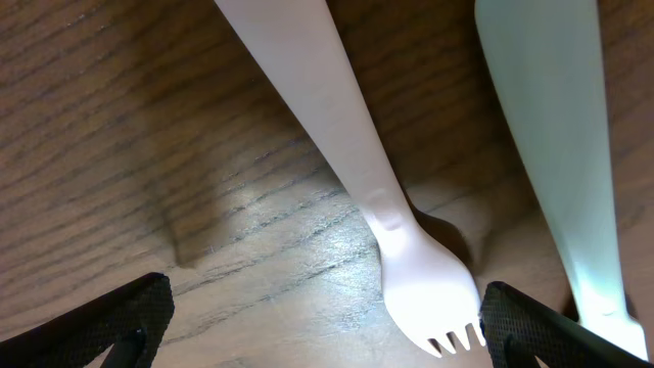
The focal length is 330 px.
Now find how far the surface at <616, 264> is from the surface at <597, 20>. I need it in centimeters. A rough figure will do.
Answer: around 7 centimeters
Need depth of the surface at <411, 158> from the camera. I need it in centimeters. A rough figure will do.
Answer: around 9 centimeters
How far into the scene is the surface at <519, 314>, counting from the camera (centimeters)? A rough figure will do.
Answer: around 8 centimeters
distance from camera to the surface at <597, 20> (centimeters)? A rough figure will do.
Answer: around 7 centimeters
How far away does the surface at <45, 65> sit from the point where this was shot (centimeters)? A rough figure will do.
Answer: around 8 centimeters
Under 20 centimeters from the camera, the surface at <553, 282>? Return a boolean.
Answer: true
